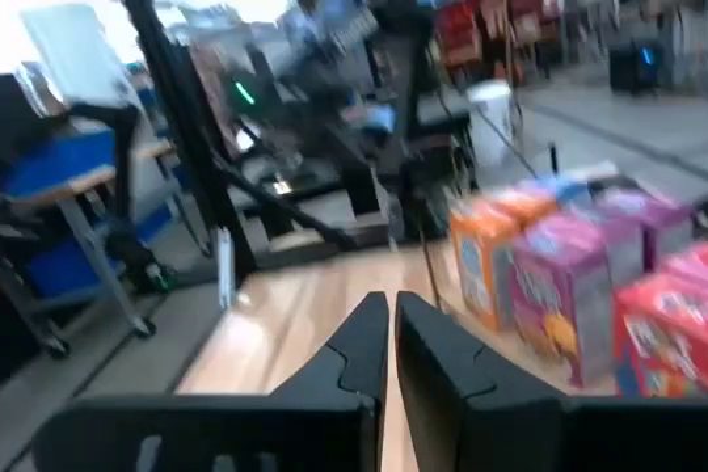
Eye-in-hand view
Looking at the gripper, is the orange box at (484, 228) off to its left or its right?
With the gripper as reference, the orange box at (484, 228) sits to the right.
What's the tool-frame vertical offset between the gripper's line and the red box at (688, 332), in centimetres? Roughly is fine.
In the eye-in-hand camera, the up/down gap between the gripper's aim and the red box at (688, 332) is 8 centimetres down.
How close are the fingertips to the pink box at (565, 251), distance-wise, in centimetres? Roughly is fine.
The distance separating the pink box at (565, 251) from the fingertips is 27 centimetres.
Depth to the red box at (688, 332), please. Measure in centimetres. Roughly is fine.
The z-distance from the camera to the red box at (688, 332) is 24 centimetres.
Estimate how much forward motion is left before the fingertips draw even with the orange box at (484, 228). Measure in centimetres. Roughly is fine.
To be level with the orange box at (484, 228), the gripper must still advance 29 centimetres.
side-to-side offset of the red box at (688, 332) from fingertips
Measure in centimetres. Roughly is fine.
The arm's lateral step to align the jaws with the red box at (688, 332) is 18 centimetres right.
